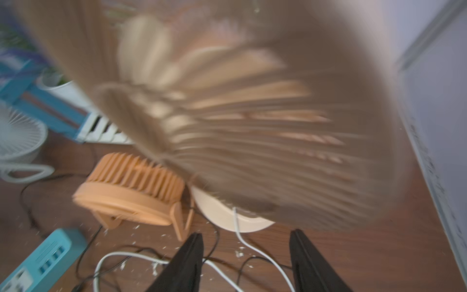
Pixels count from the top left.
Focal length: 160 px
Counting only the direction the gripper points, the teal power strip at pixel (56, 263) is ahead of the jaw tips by 9.6 centimetres.
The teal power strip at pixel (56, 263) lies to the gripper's left.
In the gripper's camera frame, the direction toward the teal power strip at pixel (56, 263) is down.
